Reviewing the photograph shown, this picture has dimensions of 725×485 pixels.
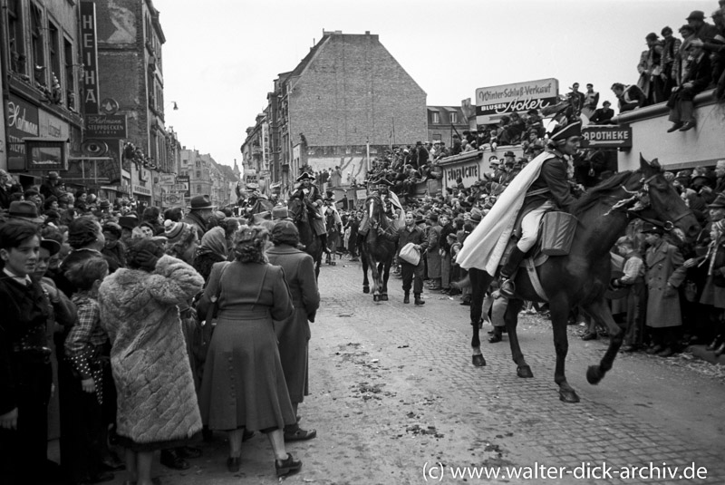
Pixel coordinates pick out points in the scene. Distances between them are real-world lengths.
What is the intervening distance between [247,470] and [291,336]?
1.20 metres

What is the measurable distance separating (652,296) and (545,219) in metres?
2.78

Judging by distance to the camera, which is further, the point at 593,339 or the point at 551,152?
the point at 593,339

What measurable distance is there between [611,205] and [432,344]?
3544mm

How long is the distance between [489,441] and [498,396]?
4.64 ft

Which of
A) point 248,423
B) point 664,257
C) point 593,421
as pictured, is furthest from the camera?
point 664,257

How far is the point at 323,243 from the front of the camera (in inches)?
560

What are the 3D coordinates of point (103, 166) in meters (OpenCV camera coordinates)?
(-11.61, -3.42, 29.61)

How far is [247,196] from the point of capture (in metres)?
15.7

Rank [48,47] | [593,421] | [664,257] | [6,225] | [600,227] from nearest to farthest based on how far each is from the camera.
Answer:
[6,225] < [593,421] < [600,227] < [664,257] < [48,47]

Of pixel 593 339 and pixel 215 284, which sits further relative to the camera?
pixel 593 339

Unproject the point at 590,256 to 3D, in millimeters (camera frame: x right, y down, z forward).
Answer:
(2497, 149, 7230)

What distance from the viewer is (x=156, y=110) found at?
54656 mm

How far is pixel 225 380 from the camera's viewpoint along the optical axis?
5109 millimetres

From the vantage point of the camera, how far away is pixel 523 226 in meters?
7.75

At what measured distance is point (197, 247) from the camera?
663 centimetres

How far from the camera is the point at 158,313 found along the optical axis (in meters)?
4.68

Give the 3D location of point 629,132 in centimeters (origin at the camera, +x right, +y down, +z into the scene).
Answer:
(567, -233, 1401)

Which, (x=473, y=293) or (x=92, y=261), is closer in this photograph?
(x=92, y=261)

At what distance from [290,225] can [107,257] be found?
2035 millimetres

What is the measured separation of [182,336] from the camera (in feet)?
15.9

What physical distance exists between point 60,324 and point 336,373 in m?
4.06

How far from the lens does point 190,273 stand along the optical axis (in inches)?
184
